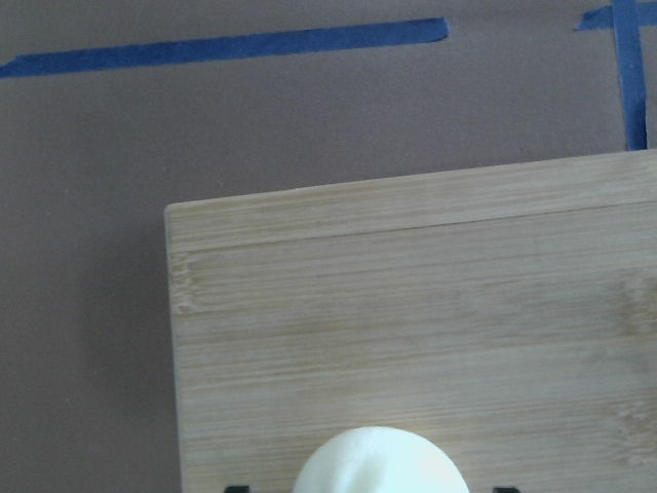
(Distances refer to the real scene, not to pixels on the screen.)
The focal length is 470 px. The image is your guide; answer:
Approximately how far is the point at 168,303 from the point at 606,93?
0.196 meters

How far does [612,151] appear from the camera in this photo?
0.619 feet

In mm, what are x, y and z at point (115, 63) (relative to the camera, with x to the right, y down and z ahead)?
(-92, -78, 203)

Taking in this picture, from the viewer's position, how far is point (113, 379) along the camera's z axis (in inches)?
7.52

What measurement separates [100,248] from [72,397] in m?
0.061

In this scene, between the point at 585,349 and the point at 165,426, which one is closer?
the point at 585,349

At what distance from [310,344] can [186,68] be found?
0.417 feet

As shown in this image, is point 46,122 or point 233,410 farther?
point 46,122

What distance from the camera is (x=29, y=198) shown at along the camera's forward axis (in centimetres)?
20.0

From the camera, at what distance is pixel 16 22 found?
208 mm

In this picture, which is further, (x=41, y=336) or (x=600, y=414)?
(x=41, y=336)

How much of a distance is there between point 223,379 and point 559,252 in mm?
129

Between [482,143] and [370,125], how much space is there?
4.6cm

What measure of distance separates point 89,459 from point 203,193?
11.6cm

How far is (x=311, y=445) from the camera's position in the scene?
0.168m

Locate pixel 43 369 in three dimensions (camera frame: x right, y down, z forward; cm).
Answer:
(-11.7, 5.1, 19.3)

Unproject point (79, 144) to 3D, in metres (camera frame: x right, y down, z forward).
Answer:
(-0.106, -0.043, 0.201)

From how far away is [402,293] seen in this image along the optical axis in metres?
0.171

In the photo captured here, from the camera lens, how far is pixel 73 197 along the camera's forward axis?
0.653 ft

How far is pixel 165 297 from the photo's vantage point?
0.632ft

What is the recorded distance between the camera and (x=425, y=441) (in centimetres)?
15.6
